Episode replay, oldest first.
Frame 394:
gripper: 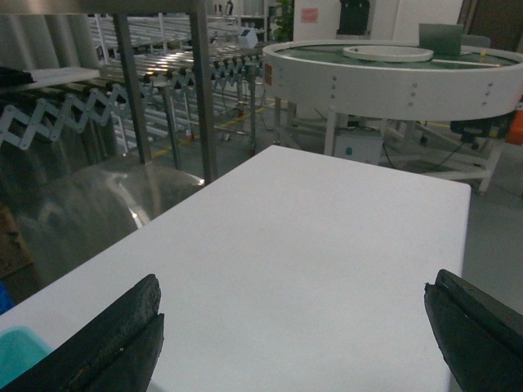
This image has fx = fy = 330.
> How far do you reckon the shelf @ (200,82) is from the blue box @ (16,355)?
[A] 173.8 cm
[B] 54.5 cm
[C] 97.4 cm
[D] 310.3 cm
C
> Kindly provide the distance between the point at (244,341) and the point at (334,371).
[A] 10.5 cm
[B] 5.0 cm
A
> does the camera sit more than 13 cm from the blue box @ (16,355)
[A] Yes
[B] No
A
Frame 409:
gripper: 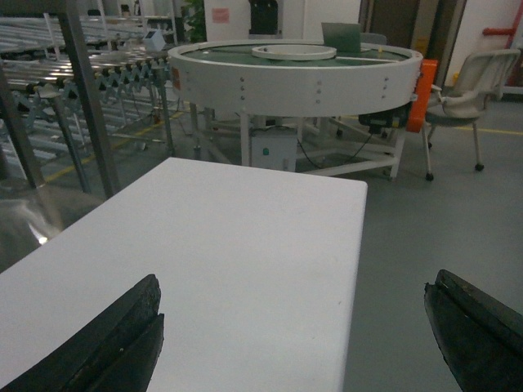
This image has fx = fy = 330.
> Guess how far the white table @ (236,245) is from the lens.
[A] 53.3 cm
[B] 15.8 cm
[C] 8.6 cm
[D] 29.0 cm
A
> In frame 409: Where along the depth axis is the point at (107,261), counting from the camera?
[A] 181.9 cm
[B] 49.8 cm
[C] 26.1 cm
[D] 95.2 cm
B
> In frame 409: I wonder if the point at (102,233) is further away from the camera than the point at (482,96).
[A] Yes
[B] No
B
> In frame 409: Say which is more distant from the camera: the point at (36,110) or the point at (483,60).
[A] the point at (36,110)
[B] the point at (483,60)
B
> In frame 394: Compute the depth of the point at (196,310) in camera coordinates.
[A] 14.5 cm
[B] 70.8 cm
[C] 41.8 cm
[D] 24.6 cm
C
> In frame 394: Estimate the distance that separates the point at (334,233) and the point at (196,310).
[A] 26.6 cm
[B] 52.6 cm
A
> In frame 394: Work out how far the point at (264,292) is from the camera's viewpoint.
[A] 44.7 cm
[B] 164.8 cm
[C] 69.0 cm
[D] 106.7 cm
A
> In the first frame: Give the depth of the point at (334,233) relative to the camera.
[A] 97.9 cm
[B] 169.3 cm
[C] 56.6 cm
C
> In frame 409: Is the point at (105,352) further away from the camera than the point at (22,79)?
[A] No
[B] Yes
A
